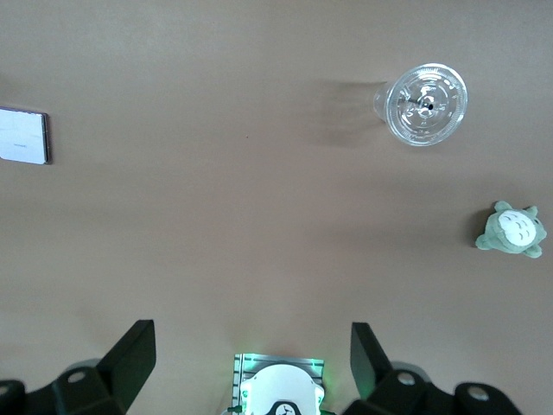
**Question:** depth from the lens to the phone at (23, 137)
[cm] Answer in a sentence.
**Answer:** In camera coordinates, the phone at (23, 137) has a depth of 55.1 cm.

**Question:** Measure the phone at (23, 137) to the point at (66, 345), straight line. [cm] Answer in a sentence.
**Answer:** The segment joining the phone at (23, 137) and the point at (66, 345) has a length of 45.6 cm.

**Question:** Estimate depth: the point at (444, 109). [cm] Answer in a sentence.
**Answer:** From the viewpoint of this photo, the point at (444, 109) is 41.1 cm away.

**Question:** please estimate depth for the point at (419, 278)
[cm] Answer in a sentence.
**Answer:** From the viewpoint of this photo, the point at (419, 278) is 66.0 cm away.

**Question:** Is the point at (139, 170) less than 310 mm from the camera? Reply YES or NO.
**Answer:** NO

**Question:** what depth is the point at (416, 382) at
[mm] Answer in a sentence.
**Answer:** The camera is separated from the point at (416, 382) by 102 mm.

